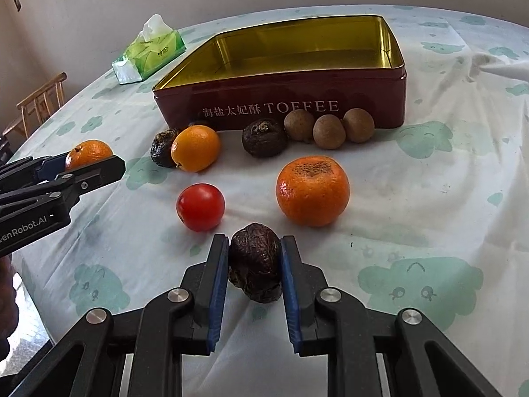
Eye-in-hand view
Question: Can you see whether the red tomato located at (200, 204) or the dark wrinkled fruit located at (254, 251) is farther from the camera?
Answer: The red tomato

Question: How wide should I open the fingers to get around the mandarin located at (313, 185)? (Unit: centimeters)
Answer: 4cm

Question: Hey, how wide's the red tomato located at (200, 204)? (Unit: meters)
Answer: 0.03m

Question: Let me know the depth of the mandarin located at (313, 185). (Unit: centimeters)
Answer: 14cm

